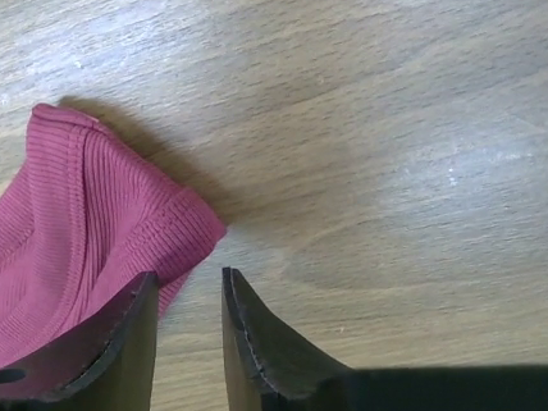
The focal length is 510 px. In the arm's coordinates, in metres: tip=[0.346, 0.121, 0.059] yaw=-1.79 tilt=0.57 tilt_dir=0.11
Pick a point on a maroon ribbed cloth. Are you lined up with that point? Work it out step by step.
Maroon ribbed cloth: pixel (88, 217)
Going straight down, the gripper lands at: (202, 256)
Offset right in the picture: about -0.041 m
Offset up in the picture: about 0.009 m
Picture right, in the arm's axes = (cos(yaw), sin(yaw)) = (cos(-1.79), sin(-1.79)) = (-0.217, -0.976)
Picture up, in the arm's axes = (-sin(yaw), cos(yaw)) = (0.976, -0.217)
Move = offset right * picture right + offset up * picture up = -0.041 * (-0.217, -0.976) + 0.009 * (0.976, -0.217) = (0.018, 0.038) m
Target = tip + move = (0.346, 0.121) + (0.018, 0.038) = (0.364, 0.159) m
Length of the move = sqrt(0.018^2 + 0.038^2) = 0.042 m
Lined up (within 0.02 m)? 0.042 >= 0.02, so no
